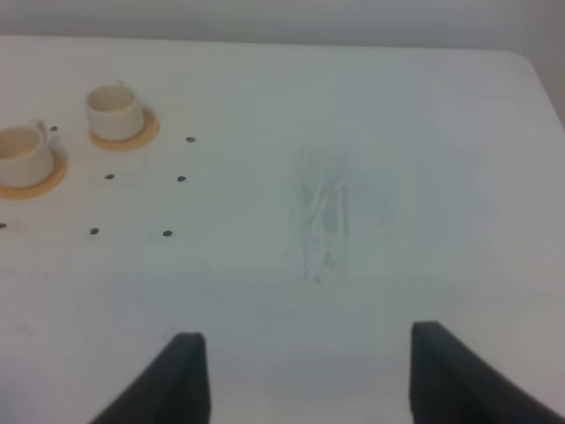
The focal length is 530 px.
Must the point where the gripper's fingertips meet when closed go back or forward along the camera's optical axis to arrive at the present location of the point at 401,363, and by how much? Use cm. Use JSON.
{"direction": "forward", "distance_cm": 26.2}

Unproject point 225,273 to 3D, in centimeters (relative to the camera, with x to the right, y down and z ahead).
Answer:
(-4.5, 4.8, 43.8)

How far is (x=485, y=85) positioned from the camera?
0.621 m

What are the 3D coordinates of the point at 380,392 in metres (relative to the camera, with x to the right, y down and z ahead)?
(0.069, 0.121, 0.367)

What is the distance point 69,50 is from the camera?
0.683m

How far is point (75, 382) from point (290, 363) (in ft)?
0.494

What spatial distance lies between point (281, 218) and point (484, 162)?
213 mm

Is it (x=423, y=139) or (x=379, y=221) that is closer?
(x=379, y=221)

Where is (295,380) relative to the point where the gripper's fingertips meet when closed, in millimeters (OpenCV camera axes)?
(6, 85, 254)

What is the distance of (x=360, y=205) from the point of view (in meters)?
0.490

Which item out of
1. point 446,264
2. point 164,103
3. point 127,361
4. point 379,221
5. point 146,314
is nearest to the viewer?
point 127,361

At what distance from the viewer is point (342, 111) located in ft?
1.935

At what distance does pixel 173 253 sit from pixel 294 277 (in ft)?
0.348

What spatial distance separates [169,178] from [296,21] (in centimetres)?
32.5

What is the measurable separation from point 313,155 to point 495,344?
24.6 cm

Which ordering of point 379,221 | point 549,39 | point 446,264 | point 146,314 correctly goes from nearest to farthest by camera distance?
point 146,314
point 446,264
point 379,221
point 549,39

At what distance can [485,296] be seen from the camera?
421 mm

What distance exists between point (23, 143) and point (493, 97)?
1.632 feet

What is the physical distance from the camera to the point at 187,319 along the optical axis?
408 millimetres

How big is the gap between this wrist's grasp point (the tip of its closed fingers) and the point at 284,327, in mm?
288

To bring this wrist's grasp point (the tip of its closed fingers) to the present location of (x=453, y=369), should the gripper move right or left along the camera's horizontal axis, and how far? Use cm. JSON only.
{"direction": "right", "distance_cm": 2.5}

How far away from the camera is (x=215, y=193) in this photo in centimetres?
50.4

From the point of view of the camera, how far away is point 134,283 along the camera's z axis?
0.432 metres

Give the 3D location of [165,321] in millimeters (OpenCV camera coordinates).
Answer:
(-88, 81, 407)

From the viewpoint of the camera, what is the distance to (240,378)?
0.375m

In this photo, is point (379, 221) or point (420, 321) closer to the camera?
point (420, 321)

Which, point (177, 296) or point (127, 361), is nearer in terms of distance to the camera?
point (127, 361)
